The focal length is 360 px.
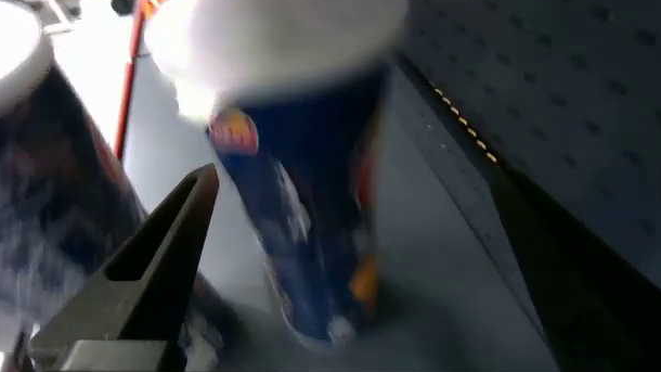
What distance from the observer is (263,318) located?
22.9cm

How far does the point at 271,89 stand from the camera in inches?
3.47

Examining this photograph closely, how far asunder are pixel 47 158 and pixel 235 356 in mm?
163

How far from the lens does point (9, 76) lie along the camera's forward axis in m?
0.088

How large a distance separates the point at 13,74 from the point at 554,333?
0.495 ft

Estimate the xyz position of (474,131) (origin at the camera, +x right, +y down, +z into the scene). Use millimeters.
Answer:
(113, -43, 283)

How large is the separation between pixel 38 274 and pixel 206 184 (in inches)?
2.33

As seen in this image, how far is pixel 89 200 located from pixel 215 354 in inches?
5.50

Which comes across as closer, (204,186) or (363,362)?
(204,186)

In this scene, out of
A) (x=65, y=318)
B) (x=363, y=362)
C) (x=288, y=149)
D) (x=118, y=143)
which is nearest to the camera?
(x=65, y=318)

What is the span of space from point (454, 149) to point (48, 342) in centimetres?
27.7

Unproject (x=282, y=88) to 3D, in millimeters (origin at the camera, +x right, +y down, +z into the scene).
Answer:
(-12, -24, 88)

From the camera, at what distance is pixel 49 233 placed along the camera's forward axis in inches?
4.21

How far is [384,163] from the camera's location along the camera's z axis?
308 mm

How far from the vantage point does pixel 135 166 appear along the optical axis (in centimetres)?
31.8

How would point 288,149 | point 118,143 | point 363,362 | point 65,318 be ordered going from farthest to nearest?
point 118,143 → point 363,362 → point 288,149 → point 65,318

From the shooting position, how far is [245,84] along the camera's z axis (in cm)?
8.7

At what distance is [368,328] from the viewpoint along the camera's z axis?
224mm

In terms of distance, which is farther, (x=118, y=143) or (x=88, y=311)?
(x=118, y=143)

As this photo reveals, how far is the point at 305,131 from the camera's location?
99 mm

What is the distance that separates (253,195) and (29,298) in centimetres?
7.9

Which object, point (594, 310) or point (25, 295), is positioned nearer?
point (594, 310)

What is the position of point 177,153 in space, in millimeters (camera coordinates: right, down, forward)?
(-142, -30, 328)
